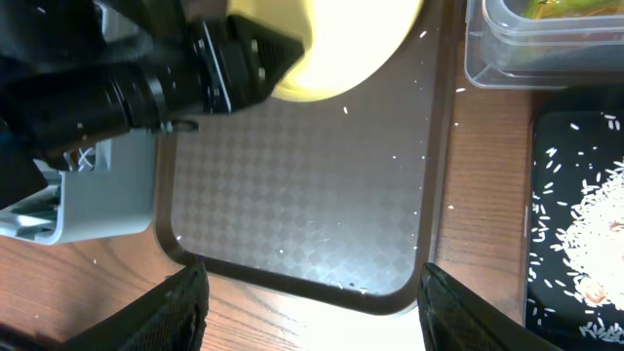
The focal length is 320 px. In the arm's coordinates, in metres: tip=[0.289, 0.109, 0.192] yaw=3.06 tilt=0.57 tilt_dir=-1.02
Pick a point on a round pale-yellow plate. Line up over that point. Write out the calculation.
Round pale-yellow plate: at (352, 30)
Spot straight below the gripper: (388, 218)
Error right in the image ≈ -0.032 m
Error up in the image ≈ 0.170 m
Image right, in the arm's axes = (cos(yaw), sin(yaw)) = (cos(3.06), sin(3.06)) = (-0.997, 0.082)
Image up, in the arm's axes = (-sin(yaw), cos(yaw)) = (-0.082, -0.997)
Move = error right · image right + error up · image up = -0.032 · (-0.997, 0.082) + 0.170 · (-0.082, -0.997) = (0.018, -0.172) m
Goal = tip + move = (0.289, 0.109) + (0.018, -0.172) = (0.307, -0.063) m
Distance to move = √(0.018² + (-0.172)²) = 0.173 m
Lined up before the move (within 0.02 m)? 0.173 ≥ 0.02, so no
